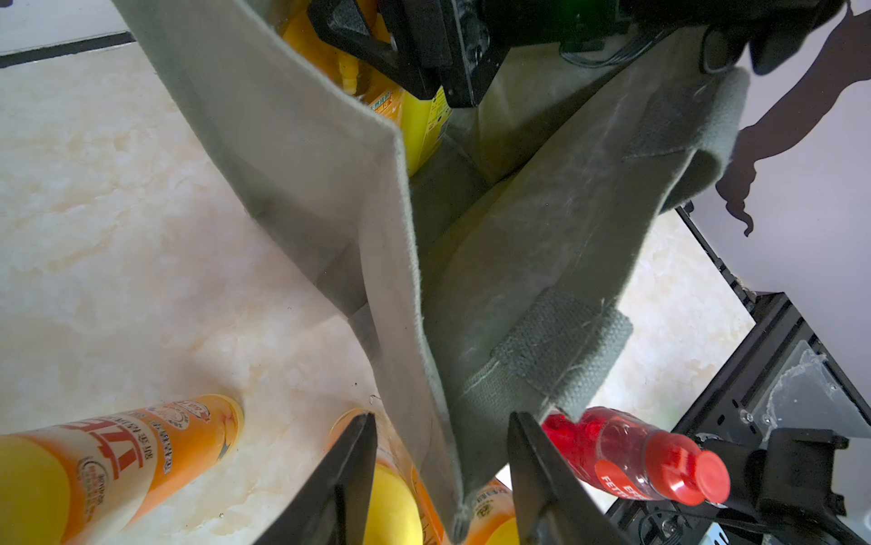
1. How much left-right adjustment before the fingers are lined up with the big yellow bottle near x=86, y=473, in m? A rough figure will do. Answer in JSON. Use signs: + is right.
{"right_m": -0.14}
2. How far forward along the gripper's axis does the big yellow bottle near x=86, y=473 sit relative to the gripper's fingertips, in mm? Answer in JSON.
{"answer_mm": 7}
